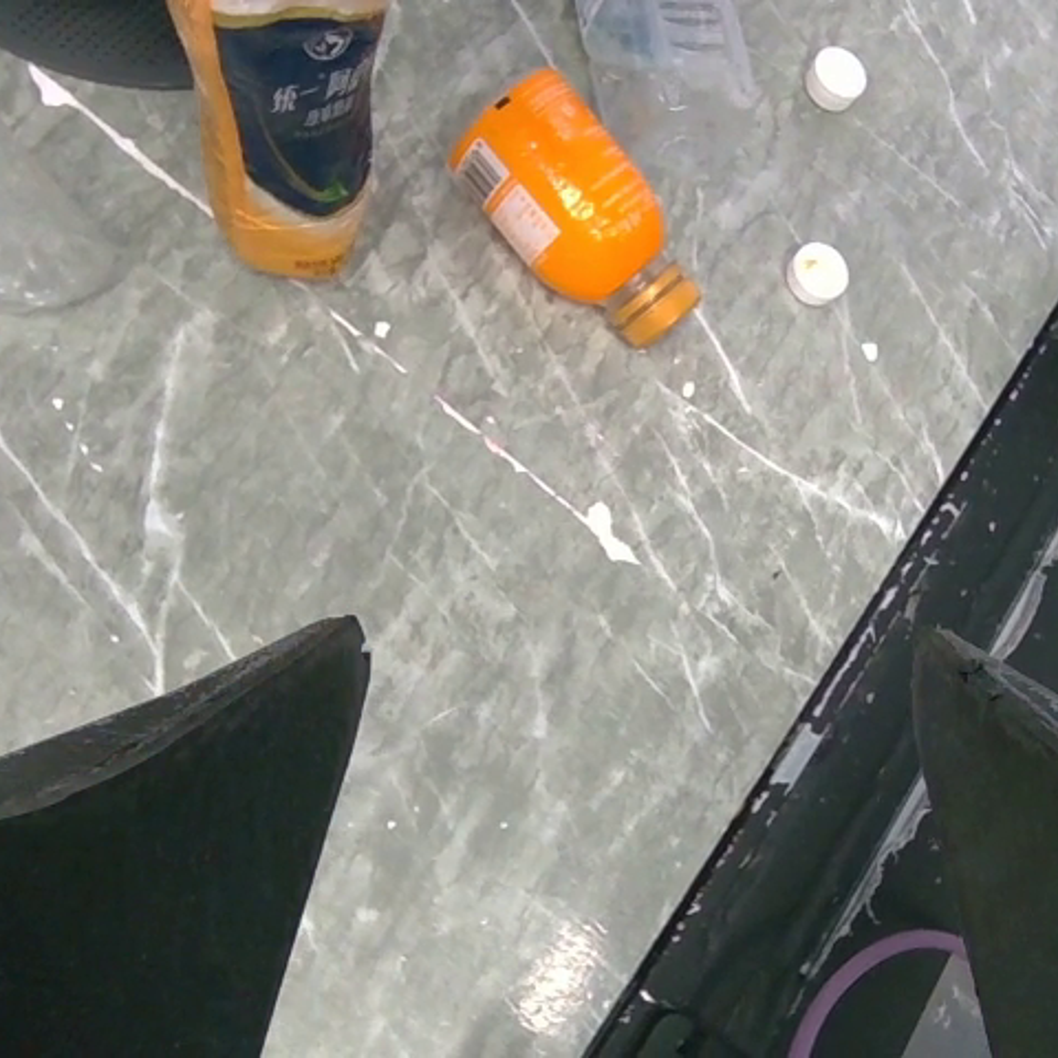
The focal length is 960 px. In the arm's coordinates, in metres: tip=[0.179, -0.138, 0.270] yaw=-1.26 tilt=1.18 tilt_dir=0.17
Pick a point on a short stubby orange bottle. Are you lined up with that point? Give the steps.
Short stubby orange bottle: pixel (543, 166)
Spot straight below the gripper: (461, 736)
Offset right in the image ~ 0.013 m
Offset up in the image ~ 0.229 m
Image right, in the arm's axes = (cos(yaw), sin(yaw)) = (cos(-1.26), sin(-1.26)) = (0.306, -0.952)
Image up, in the arm's axes = (-sin(yaw), cos(yaw)) = (0.952, 0.306)
Move = offset right * image right + offset up * image up = 0.013 * (0.306, -0.952) + 0.229 * (0.952, 0.306) = (0.222, 0.058) m
Target = tip + move = (0.179, -0.138) + (0.222, 0.058) = (0.401, -0.080) m
Distance to move = sqrt(0.222**2 + 0.058**2) = 0.229 m
Lined up (within 0.02 m)? 0.229 >= 0.02, so no
